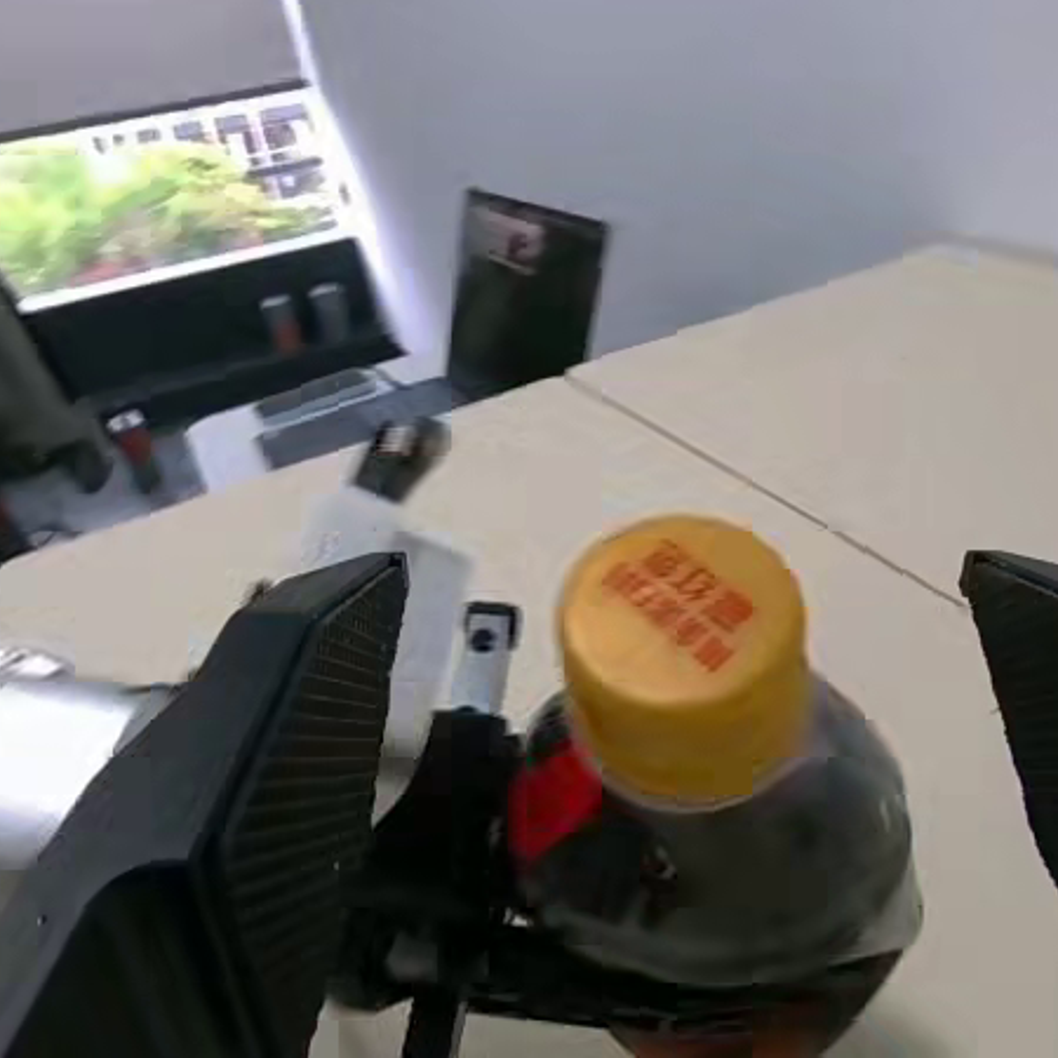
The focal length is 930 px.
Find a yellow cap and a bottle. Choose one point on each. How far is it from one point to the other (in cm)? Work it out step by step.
Yellow cap: pixel (682, 612), depth ≈ 9.5 cm
Bottle: pixel (713, 800), depth ≈ 9.9 cm
Offset across the image ≈ 2.1 cm
Depth offset = 9.9 - 9.5 = 0.4 cm
Total distance = √(offset across the image² + depth offset²) = √(2.1² + 0.4²) = 2.1 cm
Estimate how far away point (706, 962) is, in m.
0.118
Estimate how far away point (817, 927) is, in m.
0.116
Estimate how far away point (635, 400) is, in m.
0.650
